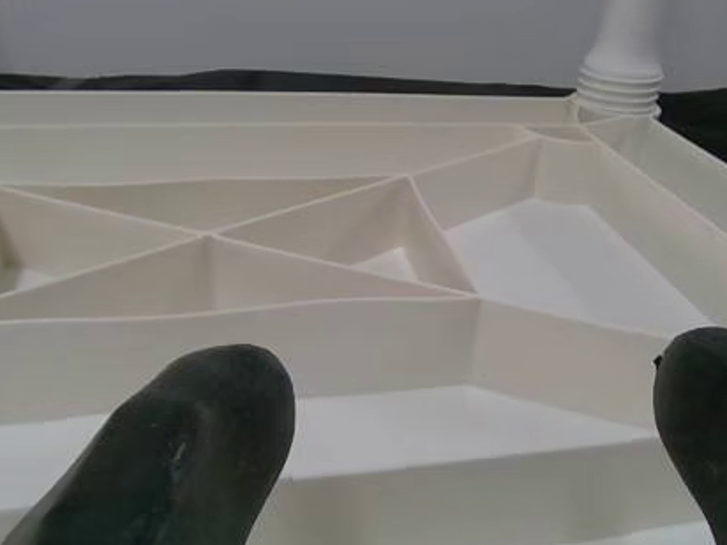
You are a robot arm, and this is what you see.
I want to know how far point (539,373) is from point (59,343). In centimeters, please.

13.6 centimeters

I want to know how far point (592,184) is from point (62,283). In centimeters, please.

23.8 centimeters

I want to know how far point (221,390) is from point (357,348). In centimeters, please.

13.2 centimeters

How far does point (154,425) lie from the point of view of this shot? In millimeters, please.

71 millimeters

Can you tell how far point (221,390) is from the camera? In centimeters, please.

8.3 centimeters

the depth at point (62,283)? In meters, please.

0.218 meters

